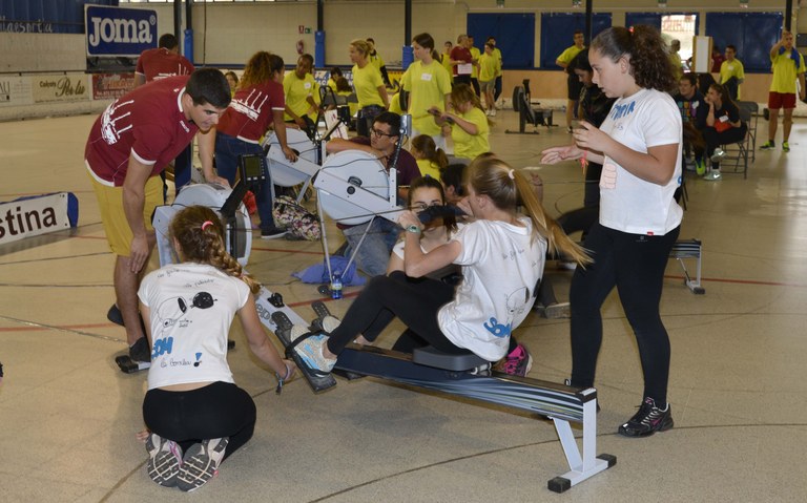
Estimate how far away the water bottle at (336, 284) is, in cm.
599.6
